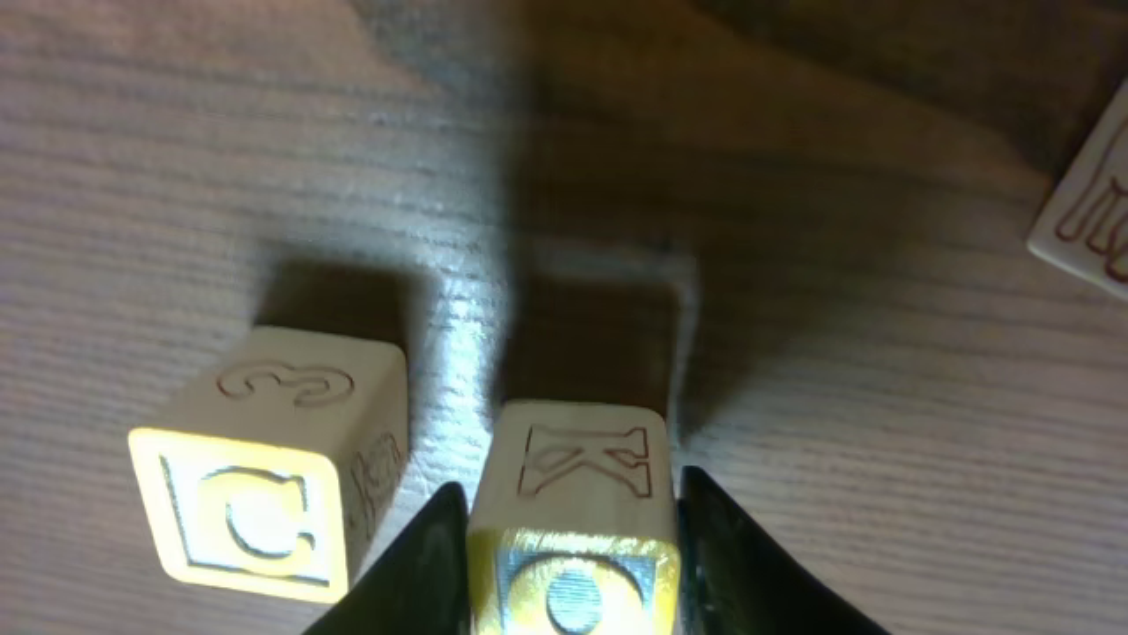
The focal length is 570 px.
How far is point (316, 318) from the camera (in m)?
0.10
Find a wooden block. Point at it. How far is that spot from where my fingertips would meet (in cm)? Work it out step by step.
Where the fingertips would meet: at (557, 525), depth ≈ 9.5 cm
Wooden block: at (573, 521), depth ≈ 8.0 cm
Ahead = object depth - fingertip depth = 8.0 - 9.5 = -1.5 cm
Right of the fingertips ≈ 0.2 cm
Down from the fingertips ≈ -0.6 cm
Total distance = √(ahead² + right² + down²) = √((-1.5)² + 0.2² + (-0.6)²) = 1.6 cm
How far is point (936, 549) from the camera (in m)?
0.11
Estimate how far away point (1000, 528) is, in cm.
10.9
